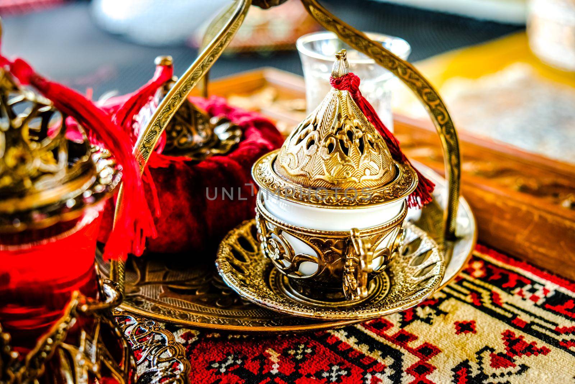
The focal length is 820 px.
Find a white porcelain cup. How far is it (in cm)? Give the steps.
Position in the image: (330, 224)
Edges: (258, 208), (399, 228)
Apparent size = √((399 − 258)² + (228 − 208)²) = 142 px
Actual size ≈ 6.8 cm
Distance = focal length × actual size / apparent size = 820 × 6.8 / 142 = 39.3 cm
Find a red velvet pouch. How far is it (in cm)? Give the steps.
Position in the image: (206, 187)
Edges: (151, 251), (264, 118)
Apparent size = √((264 − 151)² + (251 − 118)²) = 175 px
Actual size ≈ 10.0 cm
Distance = focal length × actual size / apparent size = 820 × 10.0 / 175 = 46.9 cm
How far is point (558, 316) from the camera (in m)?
0.438
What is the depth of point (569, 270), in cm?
47.1
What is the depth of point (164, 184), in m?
0.457
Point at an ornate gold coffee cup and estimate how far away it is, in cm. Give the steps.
Position in the image: (331, 201)
Edges: (324, 299), (343, 52)
Apparent size = √((343 − 324)² + (299 − 52)²) = 248 px
Actual size ≈ 11.7 cm
Distance = focal length × actual size / apparent size = 820 × 11.7 / 248 = 38.7 cm
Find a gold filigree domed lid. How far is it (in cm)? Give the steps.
Position in the image: (336, 158)
Edges: (260, 159), (412, 168)
Apparent size = √((412 − 260)² + (168 − 159)²) = 152 px
Actual size ≈ 7.2 cm
Distance = focal length × actual size / apparent size = 820 × 7.2 / 152 = 38.8 cm
